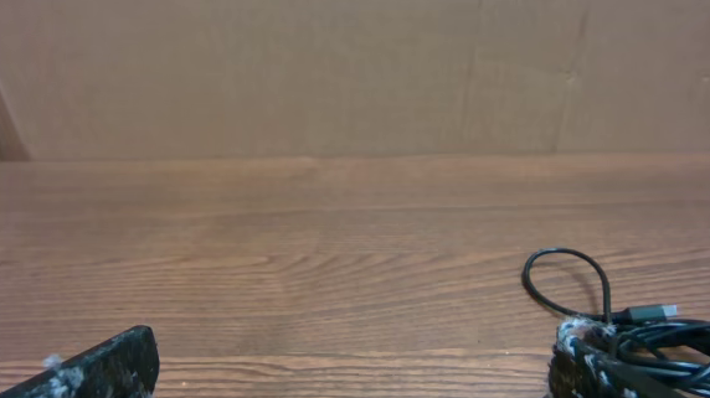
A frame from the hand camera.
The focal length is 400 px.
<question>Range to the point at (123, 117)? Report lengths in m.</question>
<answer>0.594 m</answer>
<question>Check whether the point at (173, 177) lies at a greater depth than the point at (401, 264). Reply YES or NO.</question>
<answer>YES</answer>
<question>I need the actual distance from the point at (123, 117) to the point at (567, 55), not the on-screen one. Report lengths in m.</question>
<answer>0.640 m</answer>
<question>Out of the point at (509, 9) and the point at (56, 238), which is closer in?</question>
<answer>The point at (56, 238)</answer>
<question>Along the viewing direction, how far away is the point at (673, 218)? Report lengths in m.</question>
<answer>0.447 m</answer>
